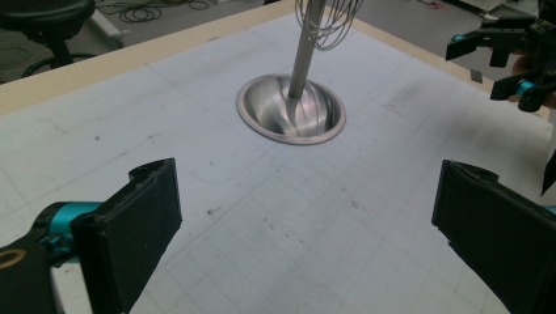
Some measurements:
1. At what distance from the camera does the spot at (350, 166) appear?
Roughly 332 millimeters.
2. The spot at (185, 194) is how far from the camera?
Close to 275 millimeters.
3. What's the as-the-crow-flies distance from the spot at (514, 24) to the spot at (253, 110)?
About 325 millimeters.
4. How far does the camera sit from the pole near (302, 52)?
Roughly 325 millimeters from the viewpoint.
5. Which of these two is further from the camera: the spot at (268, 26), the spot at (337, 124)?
Looks like the spot at (268, 26).
